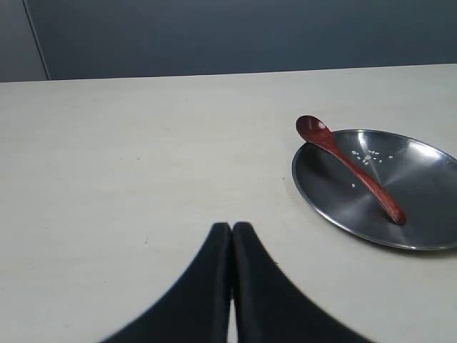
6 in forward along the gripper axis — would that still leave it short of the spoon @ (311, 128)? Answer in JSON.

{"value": true}

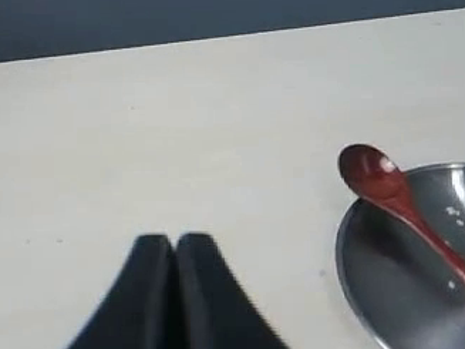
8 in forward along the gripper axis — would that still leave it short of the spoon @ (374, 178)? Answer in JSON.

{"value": true}

